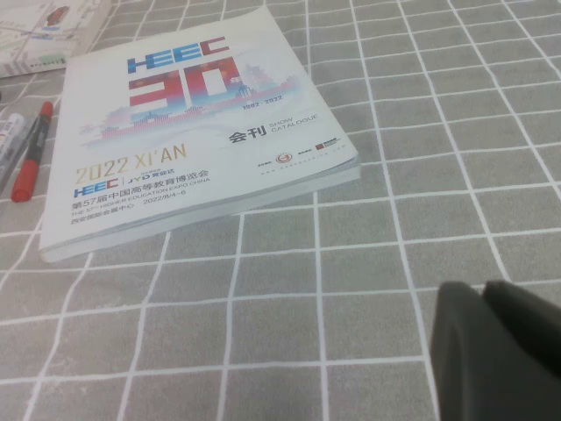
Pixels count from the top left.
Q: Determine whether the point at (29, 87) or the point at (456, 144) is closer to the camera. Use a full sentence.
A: Of the point at (456, 144) and the point at (29, 87), the one nearer the lens is the point at (456, 144).
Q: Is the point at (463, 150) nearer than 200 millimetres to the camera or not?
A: No
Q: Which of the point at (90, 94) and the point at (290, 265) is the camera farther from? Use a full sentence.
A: Of the point at (90, 94) and the point at (290, 265), the more remote from the camera is the point at (90, 94).
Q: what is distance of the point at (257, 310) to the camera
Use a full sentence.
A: The point at (257, 310) lies at roughly 273 millimetres from the camera.
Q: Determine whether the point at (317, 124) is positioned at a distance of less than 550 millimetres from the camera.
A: Yes
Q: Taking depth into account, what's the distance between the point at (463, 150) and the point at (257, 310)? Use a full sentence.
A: The segment joining the point at (463, 150) and the point at (257, 310) has a length of 170 millimetres.
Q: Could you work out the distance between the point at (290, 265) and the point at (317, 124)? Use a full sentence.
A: From the point at (290, 265) to the point at (317, 124) it is 117 millimetres.
